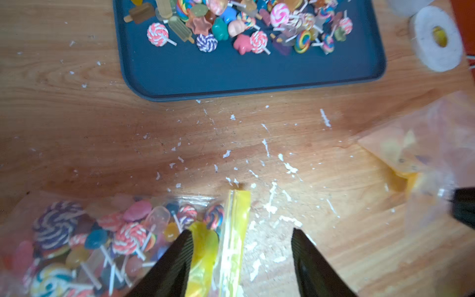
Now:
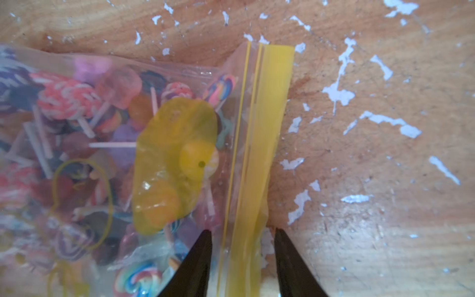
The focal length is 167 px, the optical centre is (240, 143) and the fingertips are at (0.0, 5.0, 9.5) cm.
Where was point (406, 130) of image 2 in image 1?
[297, 223]
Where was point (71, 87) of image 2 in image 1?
[129, 228]
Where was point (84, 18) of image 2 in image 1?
[112, 159]
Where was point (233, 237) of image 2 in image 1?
out of view
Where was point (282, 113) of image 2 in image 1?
[246, 222]
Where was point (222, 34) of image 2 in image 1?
[214, 176]
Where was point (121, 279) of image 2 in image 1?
out of view
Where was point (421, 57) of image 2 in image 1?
[299, 191]
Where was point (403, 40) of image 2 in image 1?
[293, 183]
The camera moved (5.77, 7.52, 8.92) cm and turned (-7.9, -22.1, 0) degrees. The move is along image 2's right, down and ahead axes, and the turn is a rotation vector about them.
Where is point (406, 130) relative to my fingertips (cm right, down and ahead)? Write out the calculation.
Same point in image 1: (297, 223)
Lens distortion: small, but non-square pixels can throw off triangulation
Depth by eye ≈ 9.3 cm
Right of the camera = (x - centre x) × depth / focal length = (406 - 240) × 9.3 / 167 = 9.2 cm
Down from the camera = (y - centre y) × depth / focal length = (130 - 143) × 9.3 / 167 = -0.7 cm
Offset = (right, down, depth) - fingertips = (9.2, -0.7, 9.3) - (0.0, 5.0, 9.5) = (9.2, -5.7, -0.2) cm
If I closed now, would that point be between the fingertips? no
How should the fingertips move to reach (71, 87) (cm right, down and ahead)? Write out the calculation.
Same point in image 1: (129, 228)
Lens distortion: small
Corrected for the turn = (129, 228) rotated by (7.9, 22.1, 0) degrees = (209, 191)
Shift in x = 209 - 71 = 138 px
Pixels from centre = 209 - 240 = -31 px
Depth = (focal length × move right - pixels from centre × move ahead) / shift = (167 × 5.77 - (-31) × 8.92) / 138 = (963.59 - (-276.52)) / 138 = 1240.11 / 138 = 9.0 cm
Right of the camera ≈ -9.1 cm
Down from the camera ≈ -2.8 cm
Offset = (right, down, depth) - fingertips = (-9.1, -2.8, 9.0) - (0.0, 5.0, 9.5) = (-9.1, -7.8, -0.5) cm
If I closed now, would that point be between the fingertips? no
